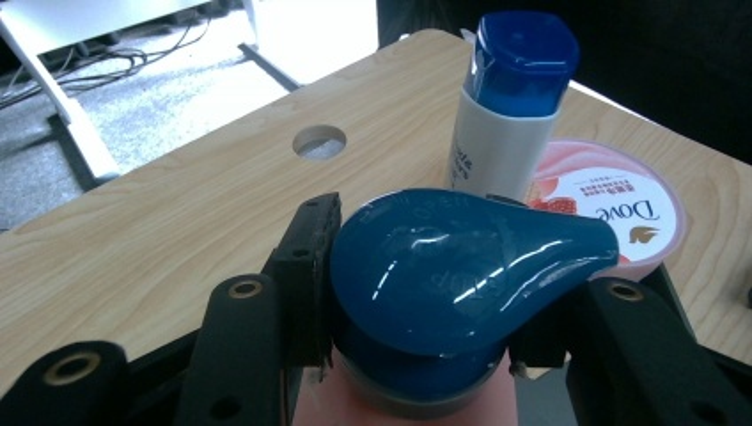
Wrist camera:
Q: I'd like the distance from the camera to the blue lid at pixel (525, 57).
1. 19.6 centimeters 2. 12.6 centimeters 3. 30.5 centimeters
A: 2
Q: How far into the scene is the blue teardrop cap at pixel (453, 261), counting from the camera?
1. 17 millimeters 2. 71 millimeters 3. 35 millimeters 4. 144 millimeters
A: 2
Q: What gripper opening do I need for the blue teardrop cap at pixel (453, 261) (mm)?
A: 30 millimeters
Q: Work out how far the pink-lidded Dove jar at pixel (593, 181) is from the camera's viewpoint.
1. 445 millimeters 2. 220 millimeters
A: 2
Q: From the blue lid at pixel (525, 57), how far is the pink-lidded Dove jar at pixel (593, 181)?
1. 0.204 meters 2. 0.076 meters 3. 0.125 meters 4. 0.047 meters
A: 3
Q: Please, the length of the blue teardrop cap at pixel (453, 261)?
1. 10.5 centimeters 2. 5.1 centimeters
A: 2
